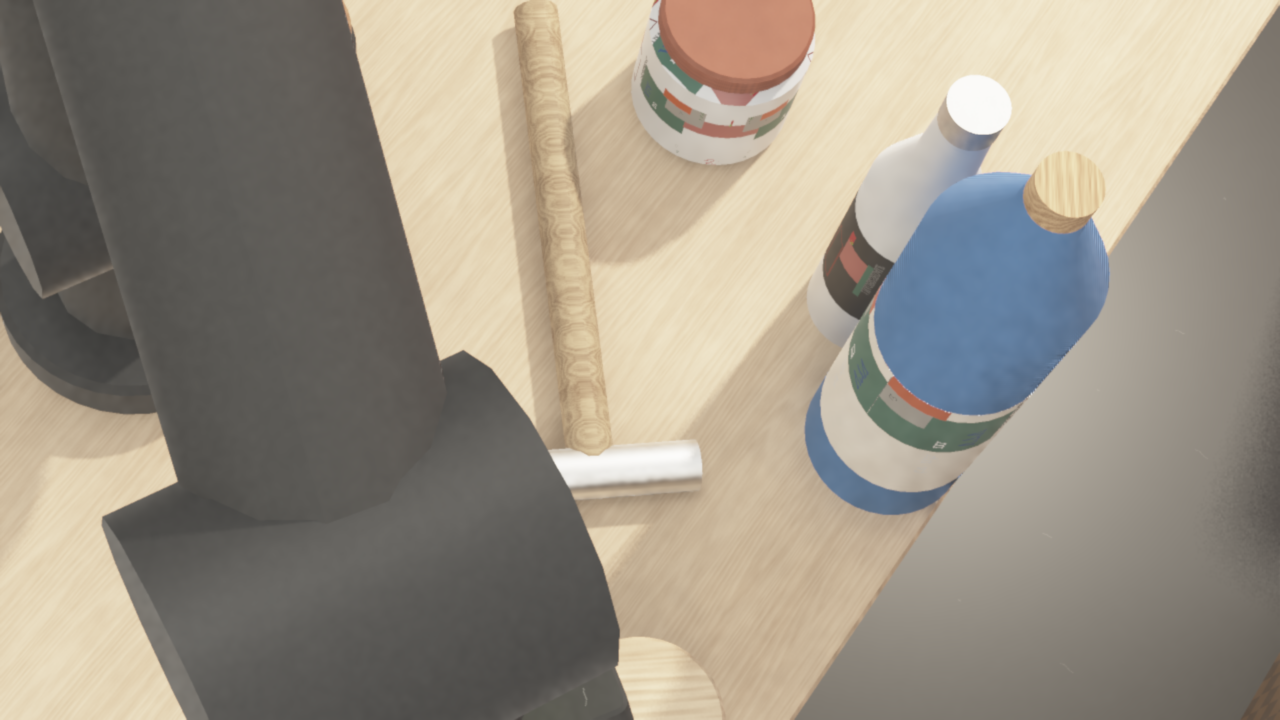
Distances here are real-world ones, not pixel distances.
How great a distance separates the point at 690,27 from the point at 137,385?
0.336 metres

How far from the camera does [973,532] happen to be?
185.9 centimetres

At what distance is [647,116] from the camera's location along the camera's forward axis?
1.225m

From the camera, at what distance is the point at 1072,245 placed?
931 mm

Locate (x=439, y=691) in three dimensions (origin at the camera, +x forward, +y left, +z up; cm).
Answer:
(61.6, 5.5, -9.1)

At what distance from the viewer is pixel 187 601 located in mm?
594

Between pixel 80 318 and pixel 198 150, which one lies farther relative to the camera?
pixel 80 318

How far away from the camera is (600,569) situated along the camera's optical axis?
62.5 centimetres

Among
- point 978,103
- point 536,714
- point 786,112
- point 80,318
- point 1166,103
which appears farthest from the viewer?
point 1166,103

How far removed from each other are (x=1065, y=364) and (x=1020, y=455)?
0.097 meters

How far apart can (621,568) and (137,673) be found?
0.811ft

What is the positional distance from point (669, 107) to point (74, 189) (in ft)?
1.184

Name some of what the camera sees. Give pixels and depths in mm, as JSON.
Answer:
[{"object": "jar", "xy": [721, 74], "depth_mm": 1153}, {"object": "bottle", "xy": [902, 201], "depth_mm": 1070}]

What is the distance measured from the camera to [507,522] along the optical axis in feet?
2.017

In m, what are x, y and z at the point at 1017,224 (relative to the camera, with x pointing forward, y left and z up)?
(0.929, -0.157, 0.056)

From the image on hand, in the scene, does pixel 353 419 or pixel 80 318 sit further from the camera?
pixel 80 318

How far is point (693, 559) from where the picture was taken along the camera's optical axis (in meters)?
1.156

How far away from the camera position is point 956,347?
0.978 m
